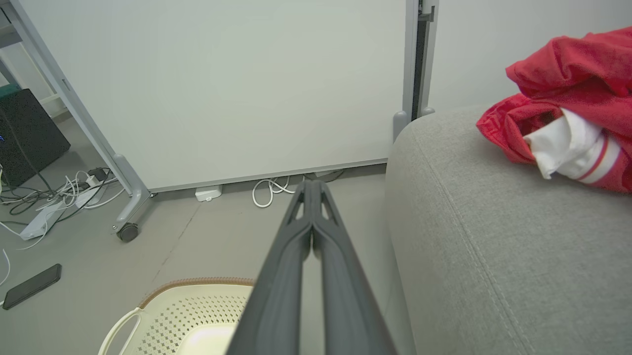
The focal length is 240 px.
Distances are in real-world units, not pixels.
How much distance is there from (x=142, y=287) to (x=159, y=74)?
1.962 feet

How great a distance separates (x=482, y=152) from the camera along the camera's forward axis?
0.308m

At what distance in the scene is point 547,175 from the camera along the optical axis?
218 millimetres

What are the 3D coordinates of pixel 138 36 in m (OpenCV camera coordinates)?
(-0.455, -0.363, 0.604)

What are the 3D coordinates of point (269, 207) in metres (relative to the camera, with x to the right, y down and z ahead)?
(-0.152, 0.110, 0.831)

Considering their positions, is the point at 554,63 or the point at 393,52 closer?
the point at 554,63

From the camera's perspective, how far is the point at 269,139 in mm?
780

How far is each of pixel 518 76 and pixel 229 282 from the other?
52.1cm

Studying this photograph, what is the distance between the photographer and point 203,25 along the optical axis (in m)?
0.591

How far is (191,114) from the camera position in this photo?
0.731 m

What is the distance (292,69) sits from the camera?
0.651 meters

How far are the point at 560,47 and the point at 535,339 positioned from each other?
25.3cm

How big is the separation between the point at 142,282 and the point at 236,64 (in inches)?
26.11

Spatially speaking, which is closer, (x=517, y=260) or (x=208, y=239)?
(x=517, y=260)

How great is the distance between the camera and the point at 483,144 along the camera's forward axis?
319 millimetres

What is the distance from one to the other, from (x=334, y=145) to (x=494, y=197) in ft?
1.866

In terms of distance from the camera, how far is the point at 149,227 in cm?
85.4

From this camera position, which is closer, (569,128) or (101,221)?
(569,128)

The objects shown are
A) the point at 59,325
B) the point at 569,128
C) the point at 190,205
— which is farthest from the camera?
the point at 190,205

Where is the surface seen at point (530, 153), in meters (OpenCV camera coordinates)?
(0.222, -0.024, 0.238)

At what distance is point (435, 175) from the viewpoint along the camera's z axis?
0.322 metres

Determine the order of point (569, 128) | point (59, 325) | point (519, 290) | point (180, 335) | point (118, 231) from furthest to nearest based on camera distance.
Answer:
point (118, 231)
point (59, 325)
point (180, 335)
point (569, 128)
point (519, 290)

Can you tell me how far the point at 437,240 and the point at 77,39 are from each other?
949 mm
